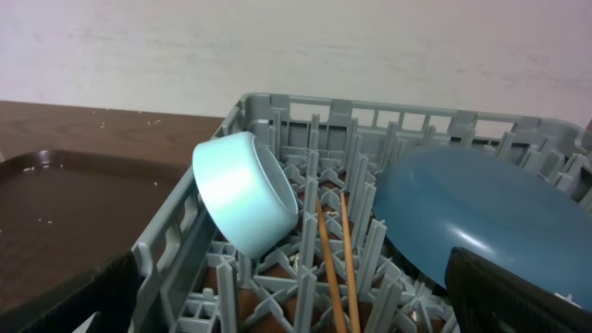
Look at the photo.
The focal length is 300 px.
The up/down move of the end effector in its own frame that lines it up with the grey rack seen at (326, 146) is 10.3 cm down.
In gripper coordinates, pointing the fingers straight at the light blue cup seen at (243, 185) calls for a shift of 3.9 cm left and 3.9 cm down.
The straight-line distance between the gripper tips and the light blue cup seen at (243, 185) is 14.2 cm.
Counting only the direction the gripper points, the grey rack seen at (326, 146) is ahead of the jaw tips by 38.0 cm.
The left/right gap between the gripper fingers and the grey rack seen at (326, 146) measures 5.0 cm right.
